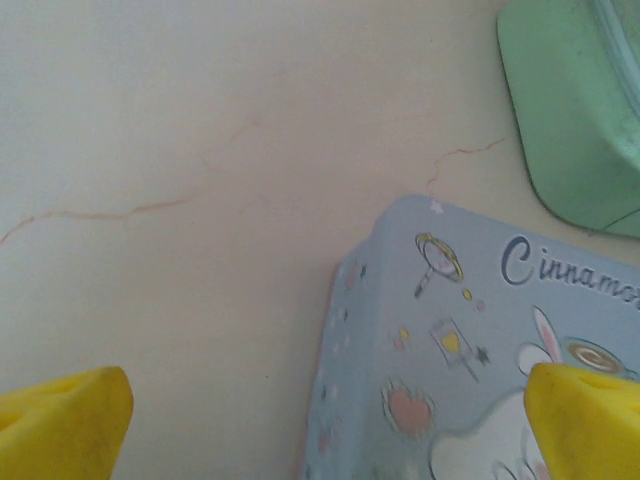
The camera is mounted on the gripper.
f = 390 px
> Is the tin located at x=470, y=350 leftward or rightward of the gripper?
Right
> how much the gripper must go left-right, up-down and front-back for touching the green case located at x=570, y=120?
16 cm to the right / 3 cm up / 19 cm forward
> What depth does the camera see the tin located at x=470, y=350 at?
14 cm
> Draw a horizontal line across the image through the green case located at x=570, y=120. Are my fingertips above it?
No
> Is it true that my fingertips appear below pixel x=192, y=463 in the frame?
No
